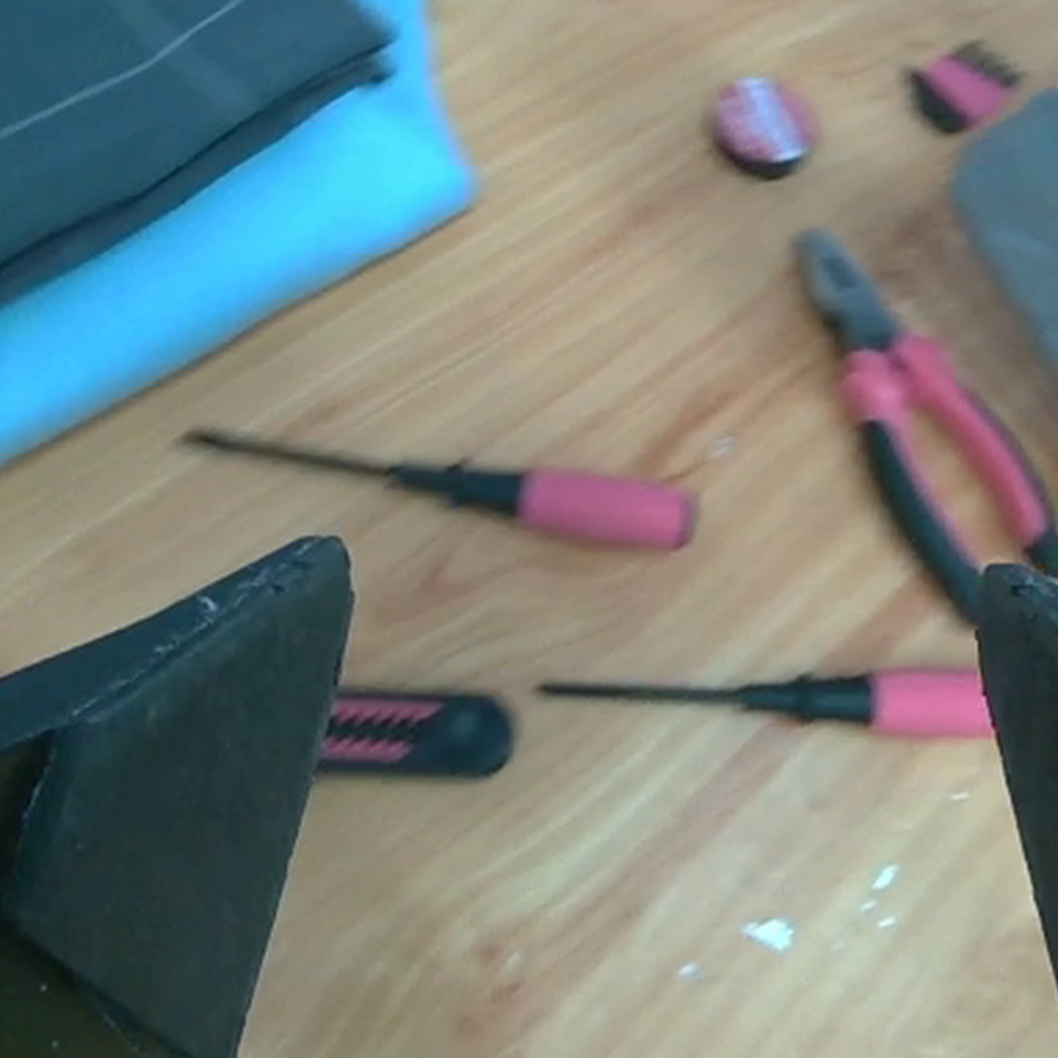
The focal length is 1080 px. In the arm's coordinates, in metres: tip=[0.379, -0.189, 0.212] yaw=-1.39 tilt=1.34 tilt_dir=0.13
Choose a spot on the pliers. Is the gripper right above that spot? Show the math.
Pliers: at (896, 368)
Spot straight below the gripper: (515, 790)
Gap right in the picture ≈ 0.127 m
Gap up in the picture ≈ 0.157 m
Picture right, in the arm's axes = (cos(yaw), sin(yaw)) = (cos(-1.39), sin(-1.39)) = (0.180, -0.984)
Picture up, in the arm's axes = (-sin(yaw), cos(yaw)) = (0.984, 0.180)
Move = gap right · picture right + gap up · picture up = 0.127 · (0.180, -0.984) + 0.157 · (0.984, 0.180) = (0.177, -0.097) m
Goal = tip + move = (0.379, -0.189) + (0.177, -0.097) = (0.556, -0.286) m
Length of the move = √(0.177² + (-0.097)²) = 0.202 m
Lined up (within 0.02 m)? 0.202 ≥ 0.02, so no
